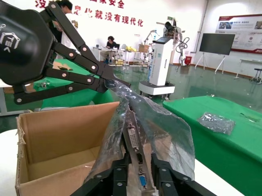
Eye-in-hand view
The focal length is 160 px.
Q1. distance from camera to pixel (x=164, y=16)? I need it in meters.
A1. It's about 6.137 meters away.

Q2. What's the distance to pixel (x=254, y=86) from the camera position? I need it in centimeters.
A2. Depth: 518.5 centimeters.

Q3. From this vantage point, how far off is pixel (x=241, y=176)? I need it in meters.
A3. Somewhere near 0.697 meters.

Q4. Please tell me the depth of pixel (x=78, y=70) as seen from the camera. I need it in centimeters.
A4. Pixel (x=78, y=70) sits about 171.8 centimeters away.

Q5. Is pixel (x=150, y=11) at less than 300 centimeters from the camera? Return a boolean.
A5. false

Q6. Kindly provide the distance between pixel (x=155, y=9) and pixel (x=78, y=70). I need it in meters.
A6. About 5.386 meters.

